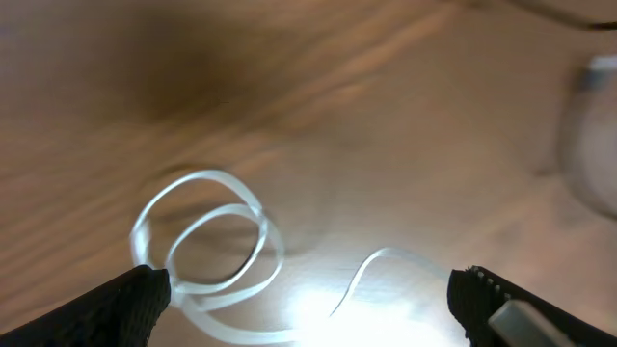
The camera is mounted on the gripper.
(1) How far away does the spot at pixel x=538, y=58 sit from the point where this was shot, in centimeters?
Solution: 28.6
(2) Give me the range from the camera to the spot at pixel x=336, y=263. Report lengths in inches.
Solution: 10.1
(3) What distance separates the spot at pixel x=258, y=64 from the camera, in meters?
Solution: 0.251
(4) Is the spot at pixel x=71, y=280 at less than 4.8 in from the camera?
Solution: no
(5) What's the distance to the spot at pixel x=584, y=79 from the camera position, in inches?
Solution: 11.5
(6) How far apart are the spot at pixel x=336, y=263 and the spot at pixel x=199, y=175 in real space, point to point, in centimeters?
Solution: 13.1
